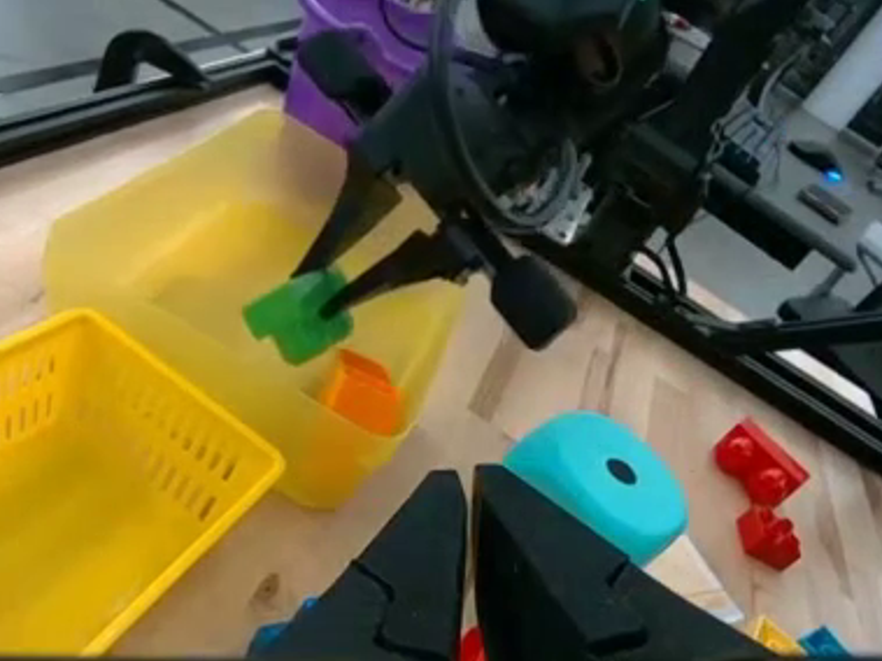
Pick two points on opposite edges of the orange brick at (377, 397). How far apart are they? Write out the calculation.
True size ≈ 4.1 cm
Opposite edges: (329, 377), (406, 409)
Size in the image = √((406 - 329)² + (409 - 377)²) = 83 px
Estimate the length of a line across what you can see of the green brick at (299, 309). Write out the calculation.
True size ≈ 4.0 cm
Opposite edges: (286, 282), (321, 353)
Size in the image = √((321 - 286)² + (353 - 282)²) = 79 px
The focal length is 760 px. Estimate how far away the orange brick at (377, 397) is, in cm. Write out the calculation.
Depth = focal length · true size / size in the image = 760 · 4.1 / 83 = 37.5 cm
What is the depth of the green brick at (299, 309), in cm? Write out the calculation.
Depth = focal length · true size / size in the image = 760 · 4.0 / 79 = 38.5 cm
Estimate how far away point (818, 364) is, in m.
0.832
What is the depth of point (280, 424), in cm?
34.0
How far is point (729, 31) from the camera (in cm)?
56.4
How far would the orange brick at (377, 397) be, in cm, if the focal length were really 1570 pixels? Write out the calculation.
Depth = focal length · true size / size in the image = 1570 · 4.1 / 83 = 77.6 cm
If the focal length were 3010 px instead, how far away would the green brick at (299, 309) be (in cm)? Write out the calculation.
Depth = focal length · true size / size in the image = 3010 · 4.0 / 79 = 152.4 cm
